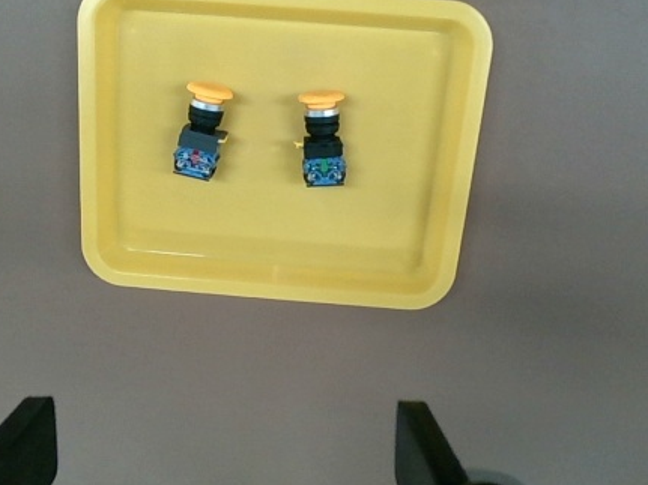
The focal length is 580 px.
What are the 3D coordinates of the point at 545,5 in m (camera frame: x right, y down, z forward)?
(0.181, -0.196, 0.481)

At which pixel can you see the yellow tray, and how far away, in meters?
(418, 141), 0.517 meters

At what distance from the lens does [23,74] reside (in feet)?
1.578

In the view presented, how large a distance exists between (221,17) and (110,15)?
9.2cm

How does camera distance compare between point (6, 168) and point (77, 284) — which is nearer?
point (6, 168)

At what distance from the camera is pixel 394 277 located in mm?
551

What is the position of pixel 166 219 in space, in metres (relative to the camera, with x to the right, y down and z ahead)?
(-0.147, -0.021, 0.531)

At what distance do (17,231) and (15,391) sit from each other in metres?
0.176

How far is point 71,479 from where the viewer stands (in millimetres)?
621

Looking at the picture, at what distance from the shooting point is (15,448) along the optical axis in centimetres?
12.3

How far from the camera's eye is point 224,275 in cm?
52.9

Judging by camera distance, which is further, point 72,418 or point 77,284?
point 72,418

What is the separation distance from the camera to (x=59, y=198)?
0.520 m

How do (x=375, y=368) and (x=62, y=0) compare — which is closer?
(x=62, y=0)

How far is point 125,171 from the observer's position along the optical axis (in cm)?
51.3

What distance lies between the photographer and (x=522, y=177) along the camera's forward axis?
1.736ft

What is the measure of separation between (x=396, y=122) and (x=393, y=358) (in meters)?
0.229

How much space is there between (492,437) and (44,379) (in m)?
0.460
